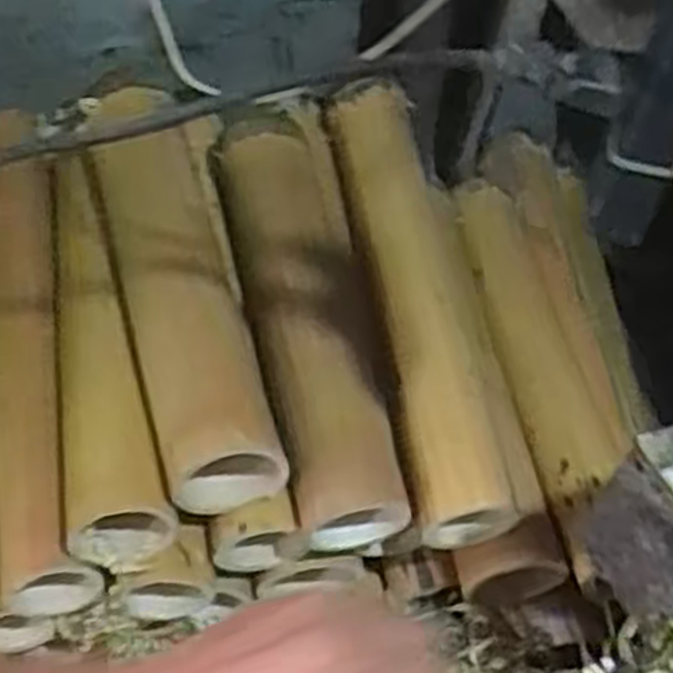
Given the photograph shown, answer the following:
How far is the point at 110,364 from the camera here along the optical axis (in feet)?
2.145

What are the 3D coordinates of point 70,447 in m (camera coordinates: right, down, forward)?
(-0.169, 0.071, 0.626)

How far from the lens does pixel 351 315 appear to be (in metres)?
0.682

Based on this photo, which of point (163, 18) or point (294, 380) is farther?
point (163, 18)

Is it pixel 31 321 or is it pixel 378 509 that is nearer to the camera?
pixel 378 509

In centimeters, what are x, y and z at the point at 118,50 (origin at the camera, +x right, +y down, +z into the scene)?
(-23.7, -31.1, 107.7)

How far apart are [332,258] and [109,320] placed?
0.161m

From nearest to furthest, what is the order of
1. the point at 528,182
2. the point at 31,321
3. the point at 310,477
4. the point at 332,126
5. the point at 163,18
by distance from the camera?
the point at 310,477 → the point at 31,321 → the point at 332,126 → the point at 528,182 → the point at 163,18

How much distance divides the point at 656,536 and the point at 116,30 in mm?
814

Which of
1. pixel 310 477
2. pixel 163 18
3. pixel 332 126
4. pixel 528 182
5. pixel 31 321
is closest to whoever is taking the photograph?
pixel 310 477

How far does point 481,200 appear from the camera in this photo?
88.9 centimetres

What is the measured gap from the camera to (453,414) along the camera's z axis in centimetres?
66.6

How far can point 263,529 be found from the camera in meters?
0.641

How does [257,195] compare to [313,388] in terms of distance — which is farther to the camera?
[257,195]

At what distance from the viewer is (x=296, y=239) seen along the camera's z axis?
2.358 ft

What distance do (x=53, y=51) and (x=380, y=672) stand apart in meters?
0.878

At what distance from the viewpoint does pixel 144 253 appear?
2.213ft

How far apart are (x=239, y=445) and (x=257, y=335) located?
11.1 cm

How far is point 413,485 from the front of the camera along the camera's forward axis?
0.645 metres

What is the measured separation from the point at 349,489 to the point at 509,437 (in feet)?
0.406

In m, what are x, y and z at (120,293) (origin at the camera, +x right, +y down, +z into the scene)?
(-0.149, -0.030, 0.681)

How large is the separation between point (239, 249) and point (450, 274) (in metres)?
0.201

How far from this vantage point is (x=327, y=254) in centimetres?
70.4
